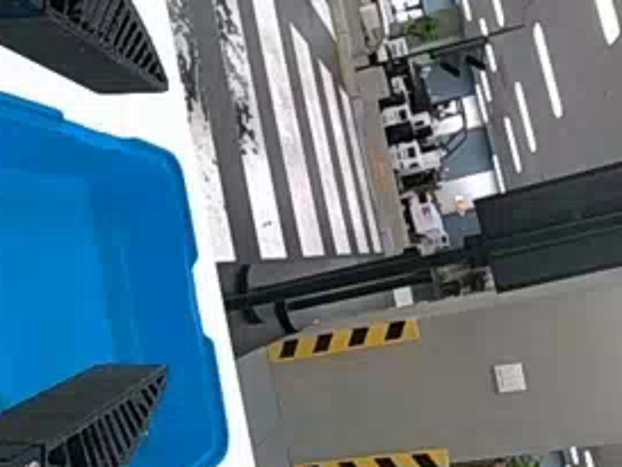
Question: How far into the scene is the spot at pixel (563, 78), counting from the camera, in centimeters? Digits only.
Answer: 576

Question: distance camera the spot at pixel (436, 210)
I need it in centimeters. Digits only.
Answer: 760

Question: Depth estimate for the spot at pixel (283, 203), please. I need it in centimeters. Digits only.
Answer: 333

